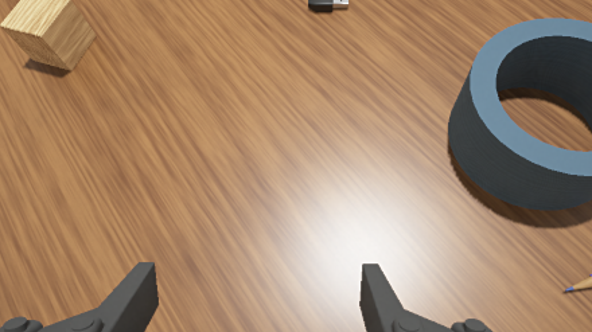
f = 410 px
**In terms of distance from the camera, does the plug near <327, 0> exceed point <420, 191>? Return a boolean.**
True

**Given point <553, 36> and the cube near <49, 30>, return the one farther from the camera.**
The cube near <49, 30>

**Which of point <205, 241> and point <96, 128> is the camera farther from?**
Point <96, 128>

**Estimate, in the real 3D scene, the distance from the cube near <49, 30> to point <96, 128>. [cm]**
7.6 centimetres

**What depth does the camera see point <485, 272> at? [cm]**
22.9 centimetres

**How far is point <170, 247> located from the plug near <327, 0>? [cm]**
21.8 centimetres

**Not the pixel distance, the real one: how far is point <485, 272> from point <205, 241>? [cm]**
16.6 centimetres

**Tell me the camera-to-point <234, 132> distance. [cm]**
28.5 centimetres

